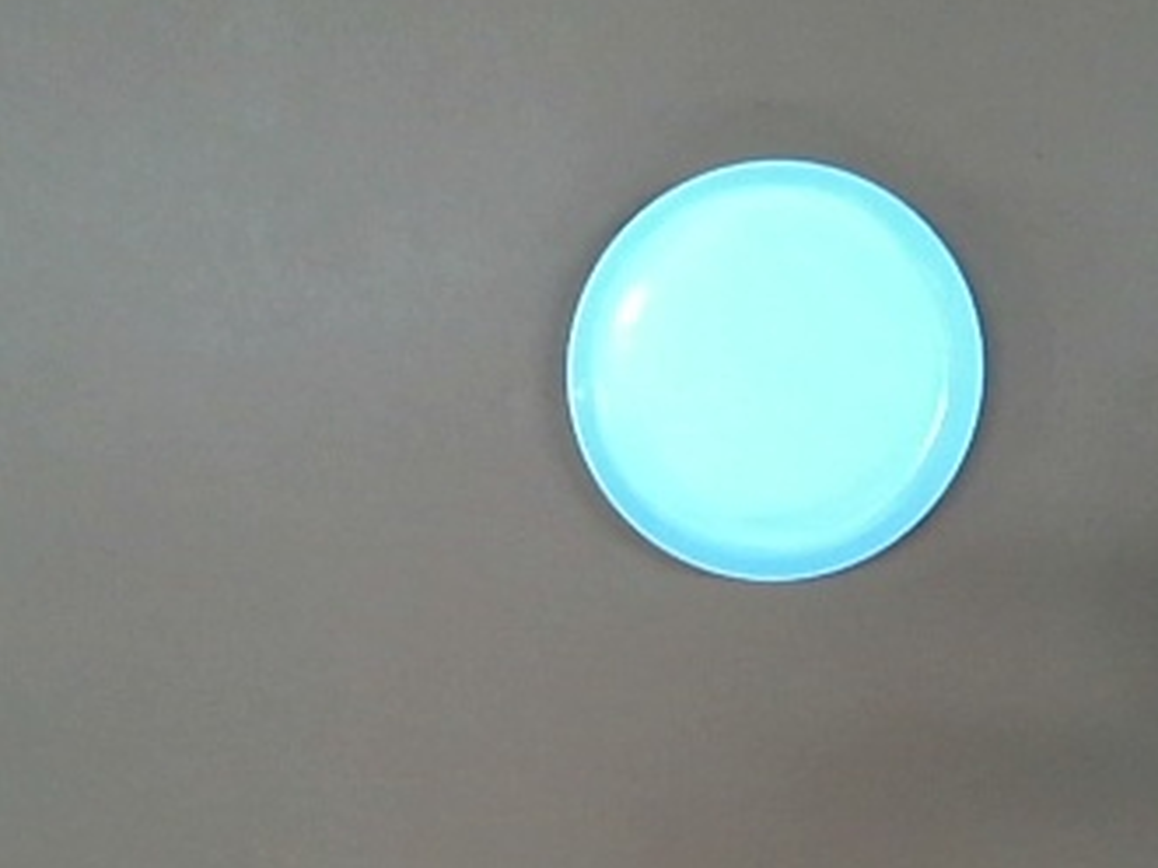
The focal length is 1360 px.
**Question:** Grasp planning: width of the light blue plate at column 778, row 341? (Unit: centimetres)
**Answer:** 18.5

